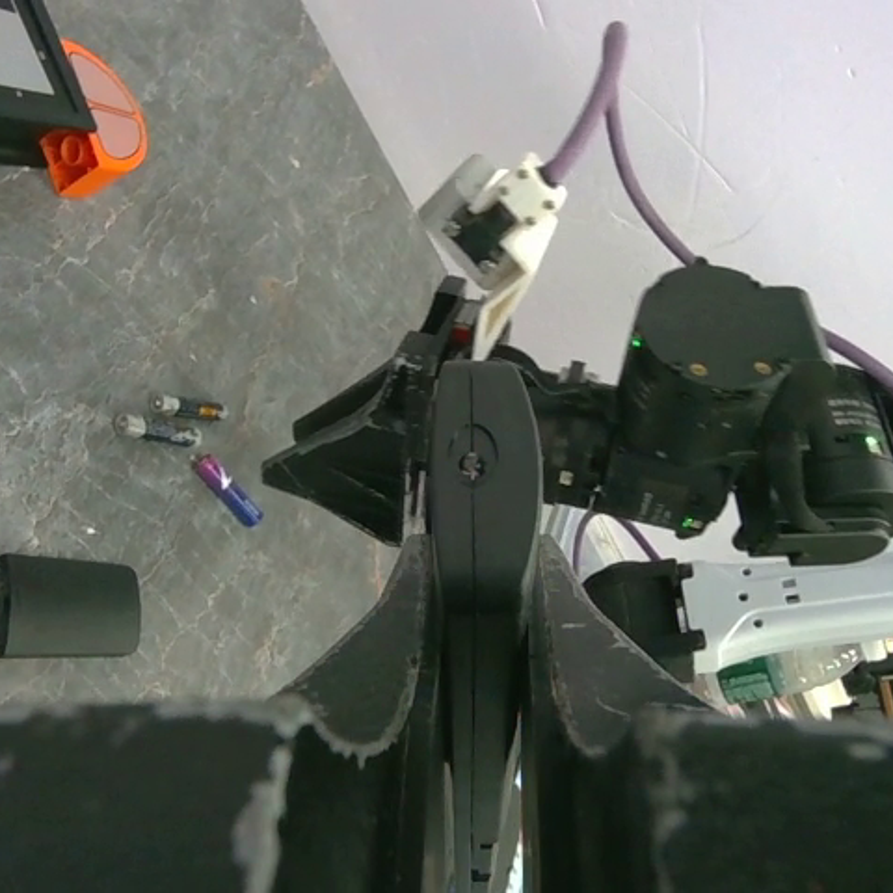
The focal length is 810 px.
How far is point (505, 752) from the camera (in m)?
0.109
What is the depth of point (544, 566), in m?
0.123
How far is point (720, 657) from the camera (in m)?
0.503
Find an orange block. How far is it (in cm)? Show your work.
Position in the image: (93, 157)
Edges: (83, 196), (109, 69)
Apparent size = sqrt((109 - 83)**2 + (196 - 69)**2) = 130 px
Actual size ~ 6.3 cm
Distance from the camera = focal length * actual size / apparent size = 810 * 6.3 / 130 = 39.3 cm
